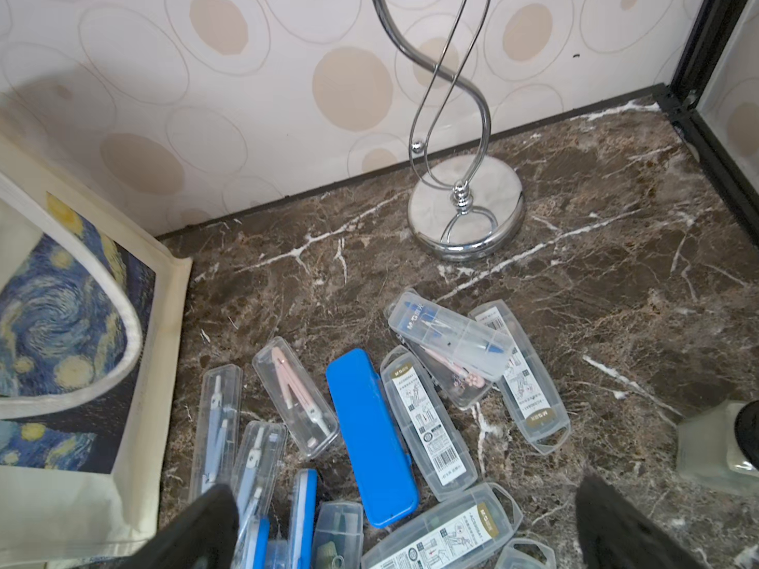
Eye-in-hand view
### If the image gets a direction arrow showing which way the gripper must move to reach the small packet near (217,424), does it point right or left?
left

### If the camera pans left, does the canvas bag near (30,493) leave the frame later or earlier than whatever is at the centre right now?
later

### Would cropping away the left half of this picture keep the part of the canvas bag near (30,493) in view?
no

